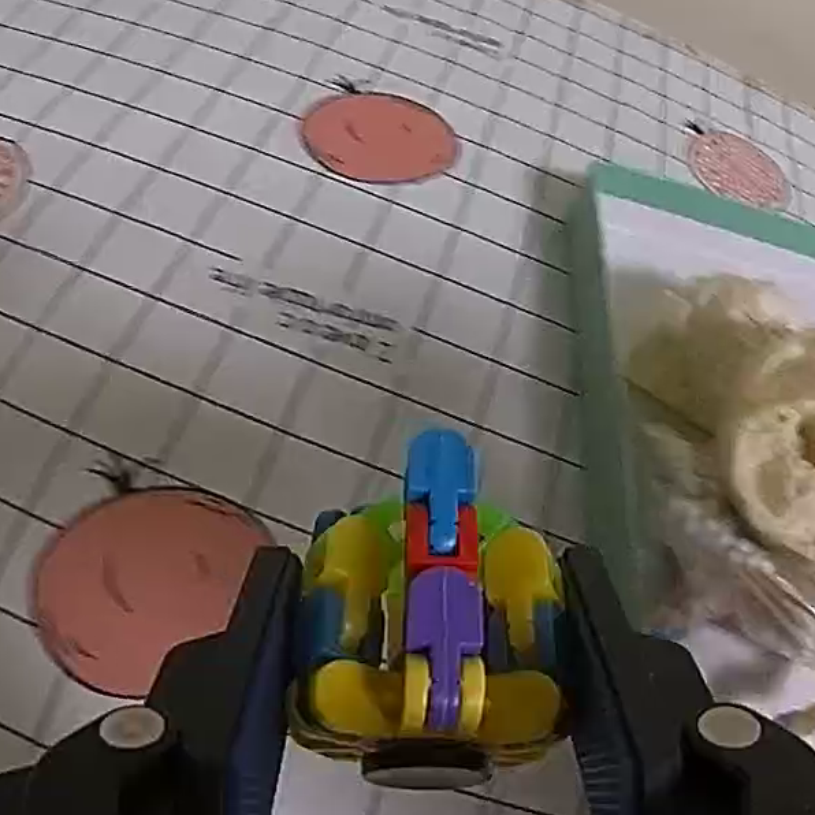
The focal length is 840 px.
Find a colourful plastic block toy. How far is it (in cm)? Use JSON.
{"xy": [425, 629], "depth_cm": 9.4}
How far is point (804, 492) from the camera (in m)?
0.23
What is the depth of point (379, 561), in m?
0.11
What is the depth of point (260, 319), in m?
0.28
